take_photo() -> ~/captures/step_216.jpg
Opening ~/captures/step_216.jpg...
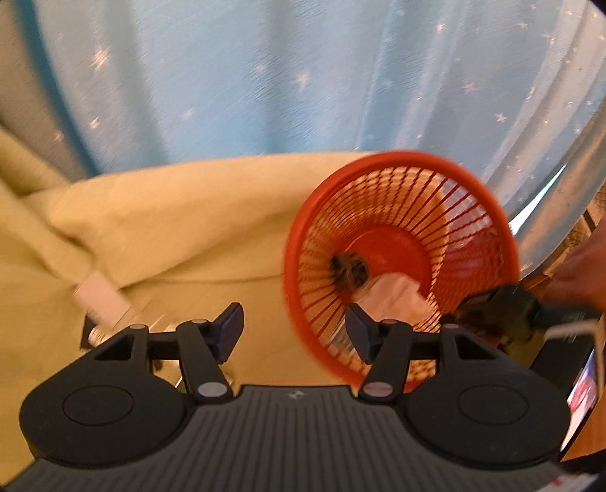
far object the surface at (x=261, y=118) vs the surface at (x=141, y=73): The surface at (x=261, y=118)
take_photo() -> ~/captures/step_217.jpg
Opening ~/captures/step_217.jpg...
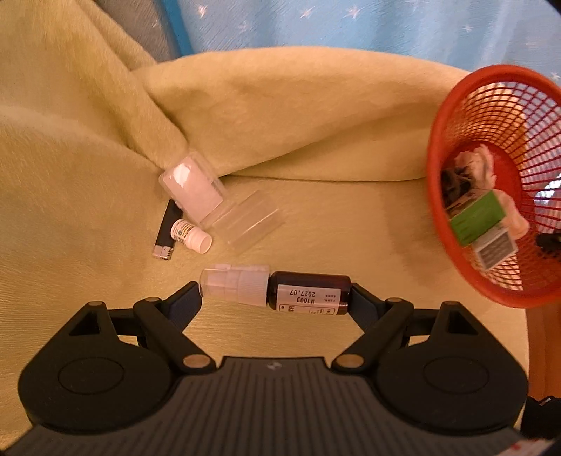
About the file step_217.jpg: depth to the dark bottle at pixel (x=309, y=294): 5 inches
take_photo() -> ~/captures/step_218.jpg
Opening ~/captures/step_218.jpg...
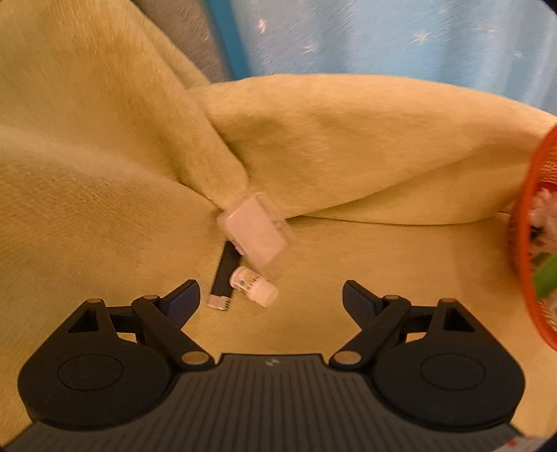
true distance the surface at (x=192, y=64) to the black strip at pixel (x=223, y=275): 10 inches
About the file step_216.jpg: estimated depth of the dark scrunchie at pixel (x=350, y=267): 14 inches
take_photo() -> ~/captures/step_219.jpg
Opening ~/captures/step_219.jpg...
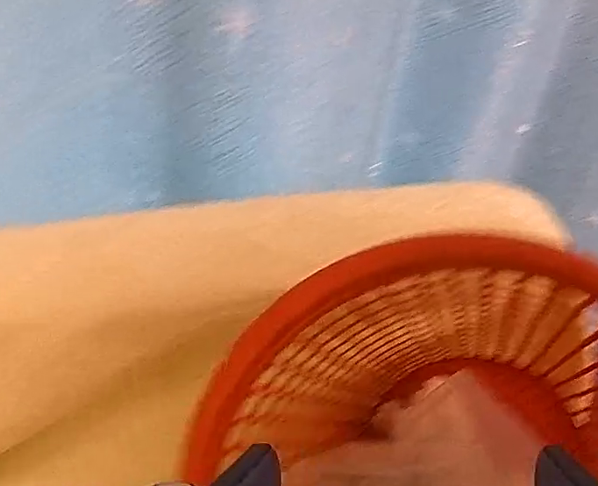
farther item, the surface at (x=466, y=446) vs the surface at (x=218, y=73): The surface at (x=218, y=73)
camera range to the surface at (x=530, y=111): 18 inches
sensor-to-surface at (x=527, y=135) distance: 19 inches
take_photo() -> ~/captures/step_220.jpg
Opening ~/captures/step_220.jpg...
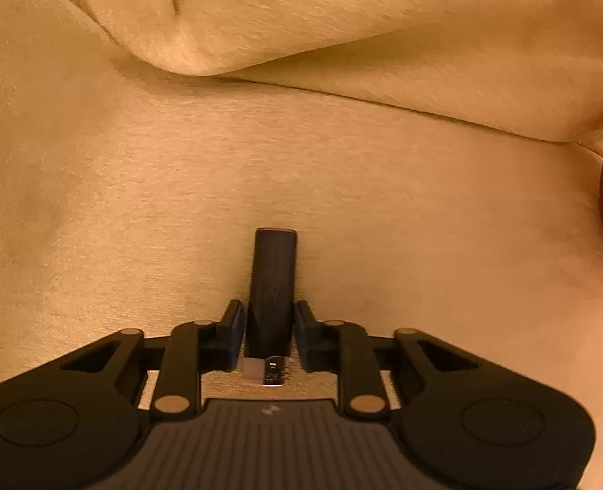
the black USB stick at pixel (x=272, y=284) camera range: 6 inches
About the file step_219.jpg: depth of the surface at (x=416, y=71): 16 inches
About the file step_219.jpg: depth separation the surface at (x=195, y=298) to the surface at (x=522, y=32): 5 inches
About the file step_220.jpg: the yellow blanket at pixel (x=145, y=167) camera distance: 7 inches
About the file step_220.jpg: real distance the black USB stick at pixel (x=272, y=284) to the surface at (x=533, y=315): 6 inches
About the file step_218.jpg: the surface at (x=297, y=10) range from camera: 8 inches
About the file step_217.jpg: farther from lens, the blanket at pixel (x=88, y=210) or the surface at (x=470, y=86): The blanket at pixel (x=88, y=210)
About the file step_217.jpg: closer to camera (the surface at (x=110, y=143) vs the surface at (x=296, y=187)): The surface at (x=110, y=143)
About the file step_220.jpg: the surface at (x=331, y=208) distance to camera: 7 inches
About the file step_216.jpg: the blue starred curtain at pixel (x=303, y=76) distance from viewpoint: 14 inches
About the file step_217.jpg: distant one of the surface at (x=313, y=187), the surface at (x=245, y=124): The surface at (x=313, y=187)
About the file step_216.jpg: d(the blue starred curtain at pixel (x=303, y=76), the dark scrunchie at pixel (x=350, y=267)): 11 inches
